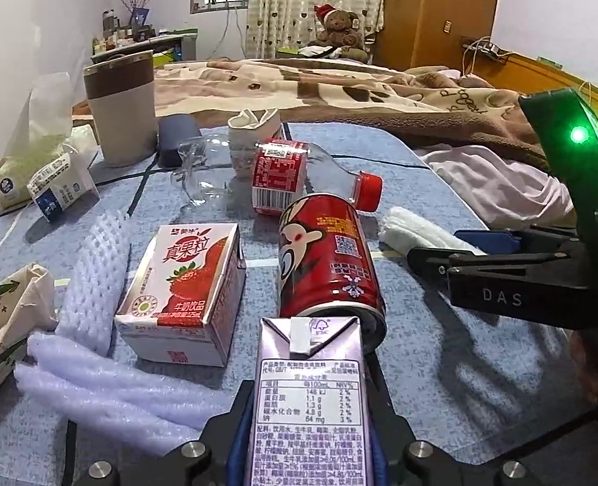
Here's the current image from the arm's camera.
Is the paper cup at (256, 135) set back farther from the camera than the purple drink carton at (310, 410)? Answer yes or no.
yes

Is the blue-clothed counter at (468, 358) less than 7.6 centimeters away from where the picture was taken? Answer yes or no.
no

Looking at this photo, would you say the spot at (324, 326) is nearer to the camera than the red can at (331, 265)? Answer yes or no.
yes

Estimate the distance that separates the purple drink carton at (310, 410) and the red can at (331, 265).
0.067 meters

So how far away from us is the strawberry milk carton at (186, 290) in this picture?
0.141 meters

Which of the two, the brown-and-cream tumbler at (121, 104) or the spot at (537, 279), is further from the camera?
the brown-and-cream tumbler at (121, 104)

